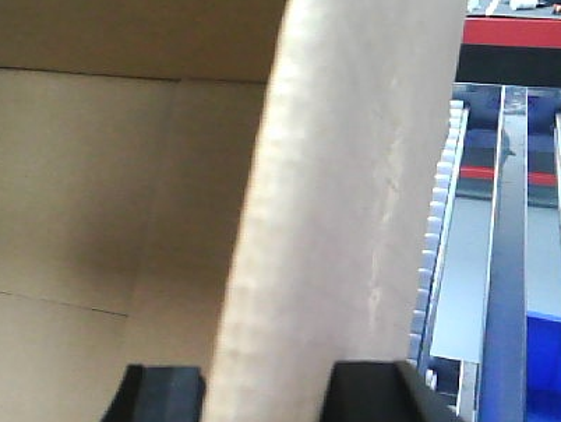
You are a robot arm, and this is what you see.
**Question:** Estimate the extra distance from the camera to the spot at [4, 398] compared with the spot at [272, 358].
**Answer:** approx. 279 millimeters

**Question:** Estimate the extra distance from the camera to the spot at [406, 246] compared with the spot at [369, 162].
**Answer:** approx. 50 millimeters

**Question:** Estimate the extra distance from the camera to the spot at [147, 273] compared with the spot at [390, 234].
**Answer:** approx. 215 millimeters

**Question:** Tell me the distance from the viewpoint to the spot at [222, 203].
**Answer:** approx. 347 millimeters

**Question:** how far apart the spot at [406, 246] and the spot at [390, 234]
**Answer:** approx. 25 millimeters

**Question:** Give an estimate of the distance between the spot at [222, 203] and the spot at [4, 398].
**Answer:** approx. 150 millimeters

